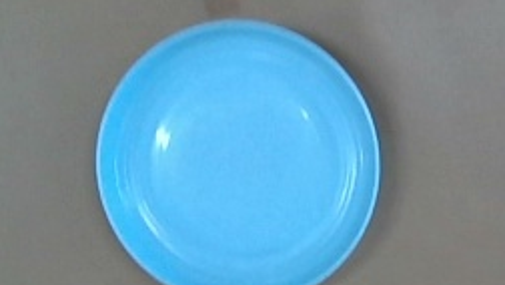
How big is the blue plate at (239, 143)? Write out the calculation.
Real size: about 19.9 cm
Opposite edges: (137, 63), (339, 266)
Apparent size = sqrt((339 - 137)^2 + (266 - 63)^2) = 286 px
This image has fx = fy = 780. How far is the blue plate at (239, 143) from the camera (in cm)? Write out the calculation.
Distance = focal length * real size / apparent size = 780 * 19.9 / 286 = 54.3 cm
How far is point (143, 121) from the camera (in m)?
0.550
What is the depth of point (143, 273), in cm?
57.4
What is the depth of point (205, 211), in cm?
56.4
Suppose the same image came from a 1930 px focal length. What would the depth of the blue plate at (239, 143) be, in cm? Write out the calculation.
Distance = focal length * real size / apparent size = 1930 * 19.9 / 286 = 134.3 cm
